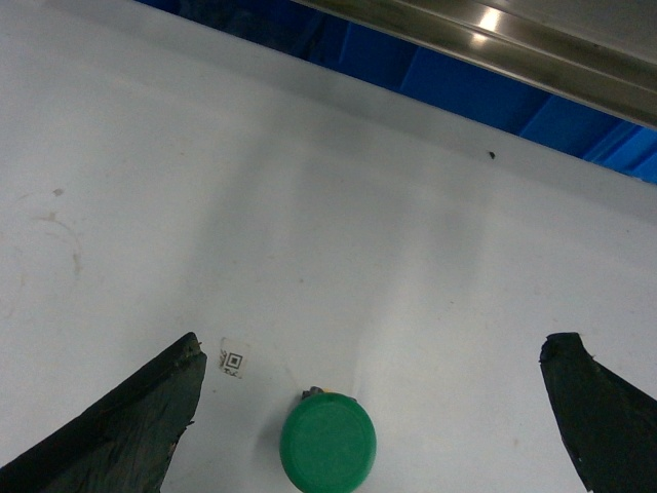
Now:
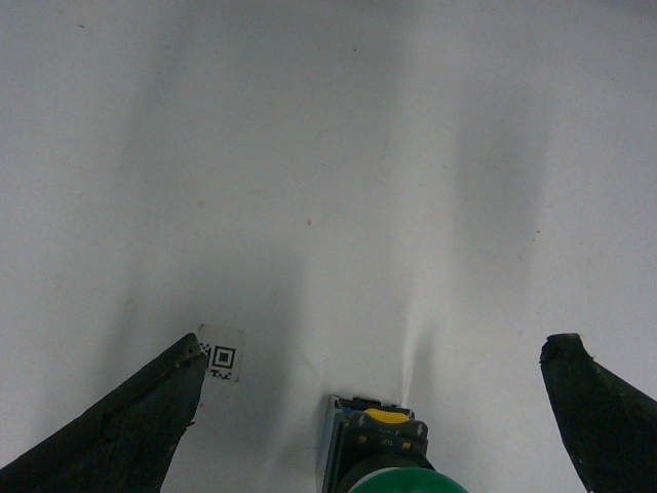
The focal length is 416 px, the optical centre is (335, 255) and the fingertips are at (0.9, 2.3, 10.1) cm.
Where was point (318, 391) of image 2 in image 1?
[293, 392]
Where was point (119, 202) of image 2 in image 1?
[183, 256]
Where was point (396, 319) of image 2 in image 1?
[352, 348]
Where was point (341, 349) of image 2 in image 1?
[312, 365]
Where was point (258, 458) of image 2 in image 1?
[247, 435]
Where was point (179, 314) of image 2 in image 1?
[209, 329]
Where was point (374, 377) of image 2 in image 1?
[333, 386]
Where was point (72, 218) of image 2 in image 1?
[152, 261]
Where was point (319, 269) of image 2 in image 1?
[305, 311]
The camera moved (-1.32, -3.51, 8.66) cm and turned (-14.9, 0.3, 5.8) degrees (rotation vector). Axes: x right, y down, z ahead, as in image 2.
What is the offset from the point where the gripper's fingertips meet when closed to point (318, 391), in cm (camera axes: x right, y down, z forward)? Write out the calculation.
Same point in image 1: (293, 392)
Lens distortion: small
Corrected for the turn = (293, 392) rotated by (14.9, -0.3, -5.8) degrees = (301, 283)
Disparity in y = 283 - 391 = -108 px
Pixels from centre = 283 - 255 = 28 px
Depth = (focal length * move down - pixels from centre * move ahead) / disparity = (416 * (-3.51) - 28 * 8.66) / (-108) = (-1460.16 - 242.48) / (-108) = -1702.64 / (-108) = 15.8 cm
Right of the camera = (x - centre x) * depth / focal length = (318 - 335) * 15.8 / 416 = -0.6 cm
Down from the camera = (y - centre y) * depth / focal length = (391 - 255) * 15.8 / 416 = 5.2 cm
From the fingertips = (right, down, depth) - fingertips = (-0.6, 5.2, 15.8) - (0.9, 2.3, 10.1) = (-1.5, 2.9, 5.7) cm
Between the fingers? no
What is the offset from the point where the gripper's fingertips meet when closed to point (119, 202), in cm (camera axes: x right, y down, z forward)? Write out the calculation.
Same point in image 1: (183, 256)
Lens distortion: small
Corrected for the turn = (183, 256) rotated by (14.9, -0.3, -5.8) degrees = (171, 162)
Disparity in x = 171 - 119 = 52 px
Pixels from centre = 171 - 335 = -164 px
Depth = (focal length * move right - pixels from centre * move ahead) / disparity = (416 * (-1.32) - (-164) * 8.66) / 52 = (-549.12 - (-1420.24)) / 52 = 871.12 / 52 = 16.8 cm
Right of the camera = (x - centre x) * depth / focal length = (119 - 335) * 16.8 / 416 = -8.7 cm
Down from the camera = (y - centre y) * depth / focal length = (202 - 255) * 16.8 / 416 = -2.1 cm
From the fingertips = (right, down, depth) - fingertips = (-8.7, -2.1, 16.8) - (0.9, 2.3, 10.1) = (-9.6, -4.4, 6.7) cm
Between the fingers? no
